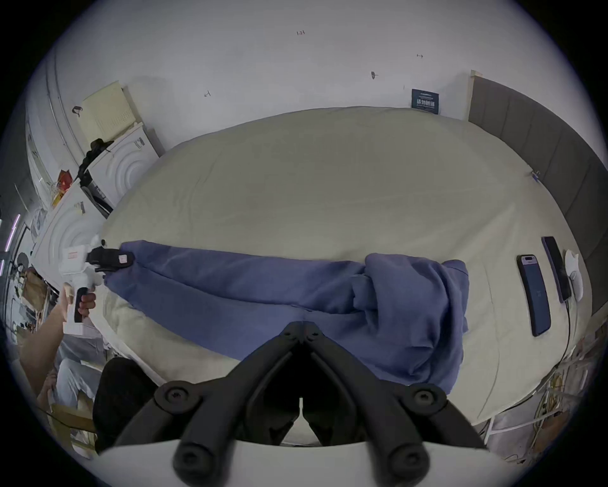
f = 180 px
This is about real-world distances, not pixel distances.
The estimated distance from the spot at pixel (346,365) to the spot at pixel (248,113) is 123.1 centimeters.
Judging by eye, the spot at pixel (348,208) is 28.5 centimeters from the camera.
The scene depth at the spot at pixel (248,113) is 88.1 centimeters.
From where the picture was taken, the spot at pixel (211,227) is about 31.9 centimeters away.
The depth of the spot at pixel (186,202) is 40.0 centimeters.
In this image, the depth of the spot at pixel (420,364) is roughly 11.8 centimeters.
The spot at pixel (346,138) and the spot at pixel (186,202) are 47.8 centimeters apart.
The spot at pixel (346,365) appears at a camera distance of 6.1 centimeters.
